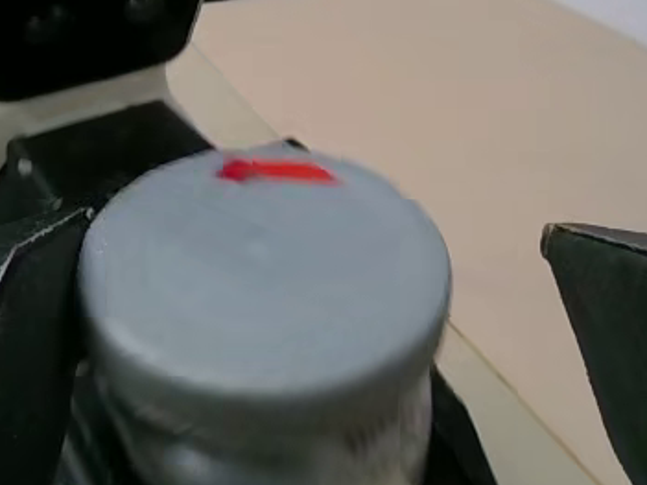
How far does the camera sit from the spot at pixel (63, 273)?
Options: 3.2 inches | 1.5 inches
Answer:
3.2 inches
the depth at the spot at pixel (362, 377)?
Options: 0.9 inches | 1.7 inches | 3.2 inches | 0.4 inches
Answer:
3.2 inches
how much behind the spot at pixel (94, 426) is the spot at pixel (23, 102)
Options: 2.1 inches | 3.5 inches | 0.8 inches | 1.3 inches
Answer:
1.3 inches
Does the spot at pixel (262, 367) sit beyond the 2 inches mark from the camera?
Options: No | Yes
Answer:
Yes
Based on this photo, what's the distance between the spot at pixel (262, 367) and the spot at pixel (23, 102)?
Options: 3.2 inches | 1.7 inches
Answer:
3.2 inches
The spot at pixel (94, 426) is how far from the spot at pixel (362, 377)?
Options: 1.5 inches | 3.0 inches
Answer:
1.5 inches
